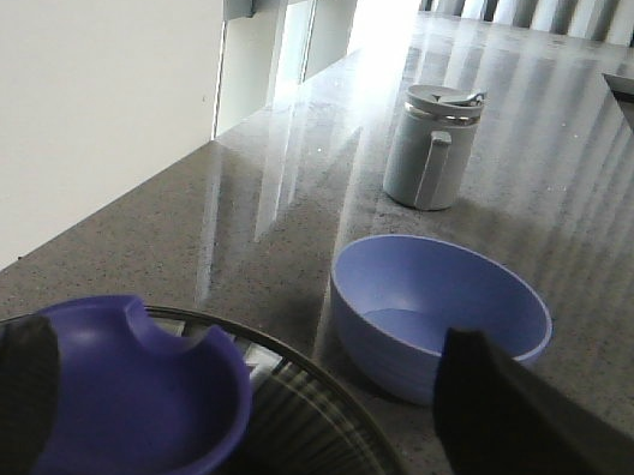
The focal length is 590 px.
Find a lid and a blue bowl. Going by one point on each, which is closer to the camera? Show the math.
Lid: at (440, 101), depth ~ 65.2 cm
Blue bowl: at (400, 288), depth ~ 47.7 cm
Compare the depths: 47.7 < 65.2
Answer: blue bowl
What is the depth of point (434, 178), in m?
0.647
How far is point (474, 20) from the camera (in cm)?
207.5
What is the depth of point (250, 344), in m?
0.236
